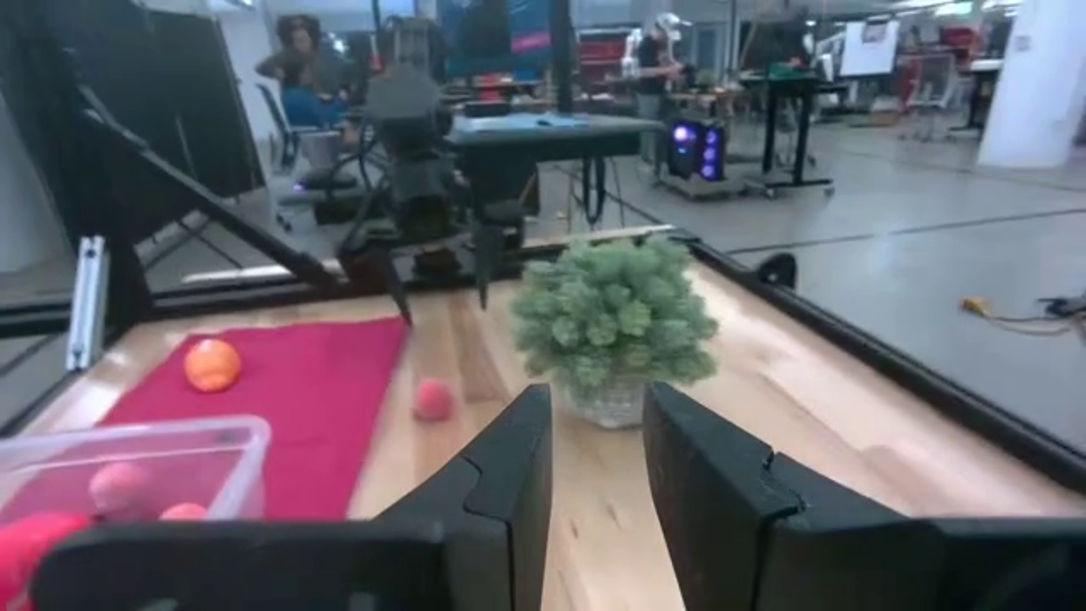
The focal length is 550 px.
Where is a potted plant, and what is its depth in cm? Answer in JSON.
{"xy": [616, 325], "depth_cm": 35.5}
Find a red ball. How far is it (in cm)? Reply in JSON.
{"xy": [435, 396], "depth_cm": 44.1}
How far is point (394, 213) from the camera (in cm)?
51.8
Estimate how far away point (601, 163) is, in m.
1.486
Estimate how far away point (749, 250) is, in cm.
335.6
